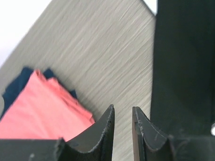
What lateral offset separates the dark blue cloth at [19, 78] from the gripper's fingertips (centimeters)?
26.8 left
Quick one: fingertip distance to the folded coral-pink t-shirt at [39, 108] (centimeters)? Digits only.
33.9
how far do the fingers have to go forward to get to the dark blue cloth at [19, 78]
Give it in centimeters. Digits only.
23.0
